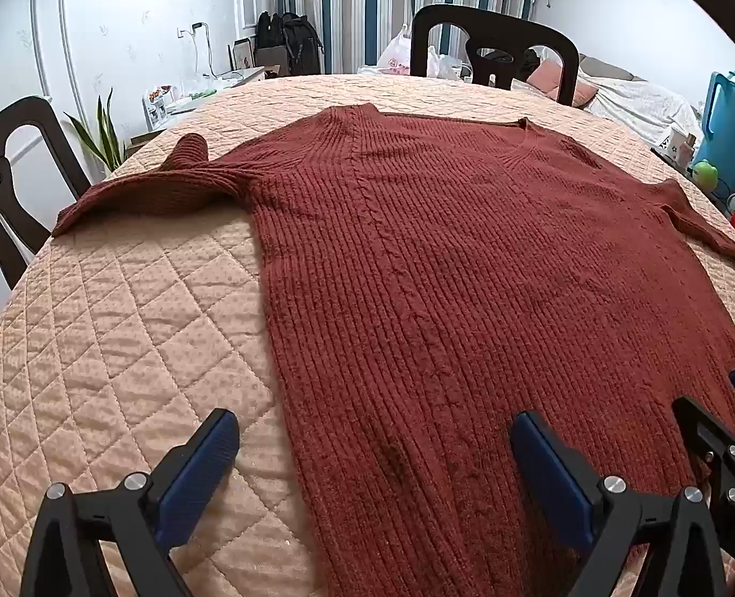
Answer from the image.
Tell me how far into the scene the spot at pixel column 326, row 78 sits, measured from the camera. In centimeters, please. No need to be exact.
approx. 47 centimeters
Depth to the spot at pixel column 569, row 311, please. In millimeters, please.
approx. 135 millimeters
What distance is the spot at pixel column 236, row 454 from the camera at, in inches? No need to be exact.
approx. 4 inches
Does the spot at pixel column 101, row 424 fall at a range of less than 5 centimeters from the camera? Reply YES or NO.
NO
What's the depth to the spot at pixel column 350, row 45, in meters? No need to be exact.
approx. 3.09 meters
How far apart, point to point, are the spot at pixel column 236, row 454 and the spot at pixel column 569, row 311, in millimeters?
approx. 153 millimeters
